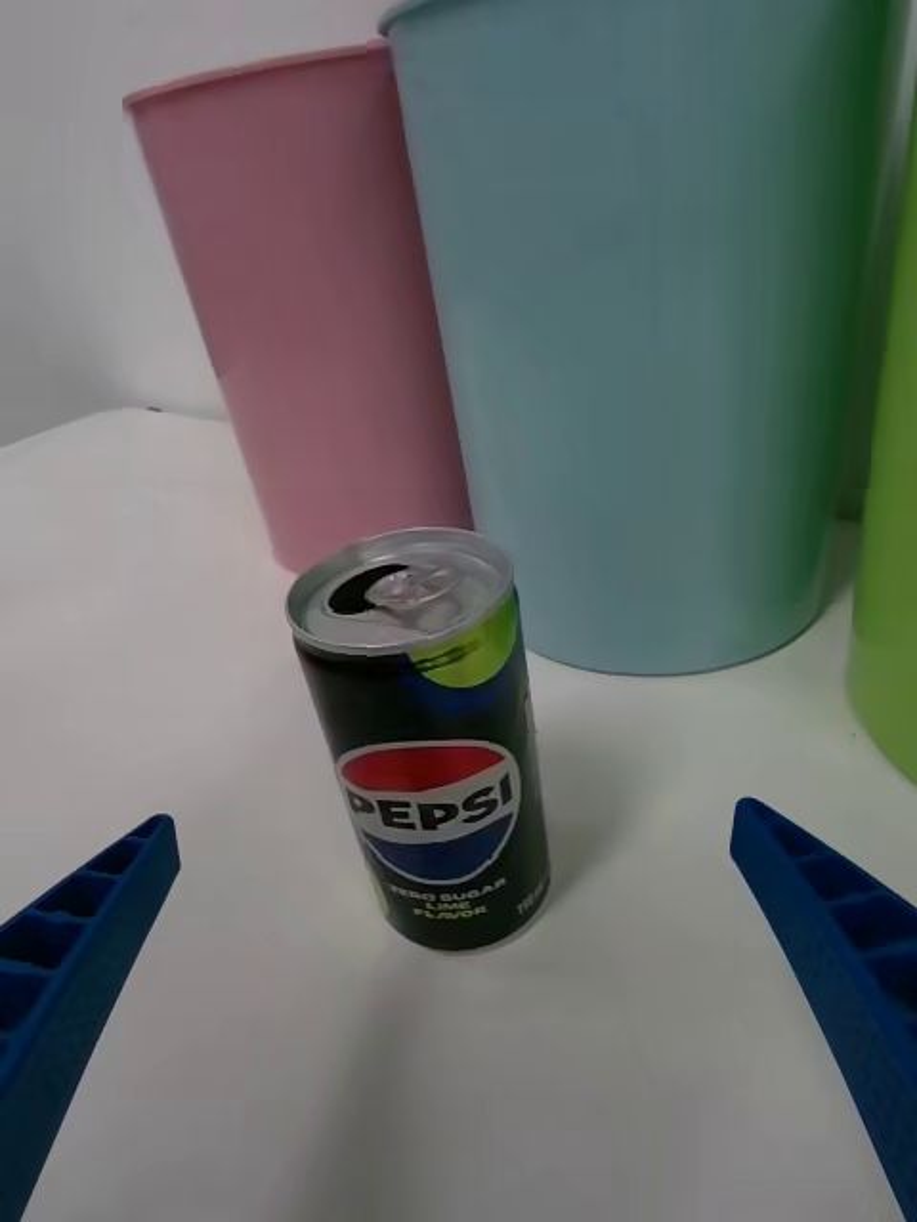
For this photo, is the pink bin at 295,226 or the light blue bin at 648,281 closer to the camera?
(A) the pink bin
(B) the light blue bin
(B) the light blue bin
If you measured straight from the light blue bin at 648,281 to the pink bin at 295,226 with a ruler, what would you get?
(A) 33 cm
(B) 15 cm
(B) 15 cm
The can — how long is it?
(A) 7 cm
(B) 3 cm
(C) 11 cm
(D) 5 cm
(C) 11 cm
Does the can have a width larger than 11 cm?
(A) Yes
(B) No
(B) No
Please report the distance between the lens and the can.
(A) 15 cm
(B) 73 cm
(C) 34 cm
(A) 15 cm
